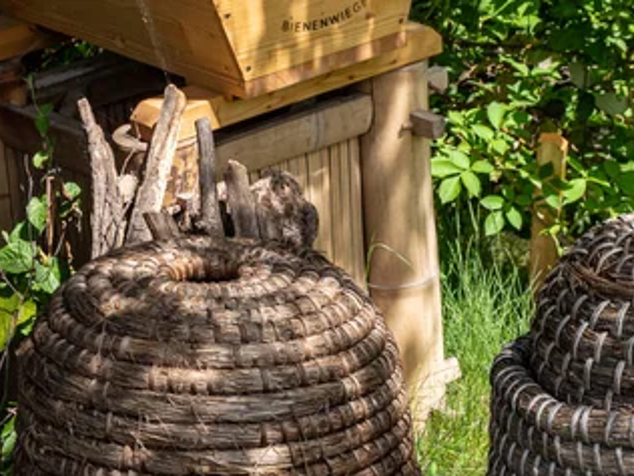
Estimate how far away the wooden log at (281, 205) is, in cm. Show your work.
Edges: (260, 174), (312, 248)
True size ≈ 18.7 cm
Apparent size = √((312 - 260)² + (248 - 174)²) = 90 px
Focal length ≈ 1720 px
Depth = focal length × true size / apparent size = 1720 × 18.7 / 90 = 357.4 cm
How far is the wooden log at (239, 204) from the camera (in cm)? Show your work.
Edges: (231, 160), (248, 238)
True size ≈ 16.3 cm
Apparent size = √((248 - 231)² + (238 - 160)²) = 80 px
Depth = focal length × true size / apparent size = 1720 × 16.3 / 80 = 350.4 cm
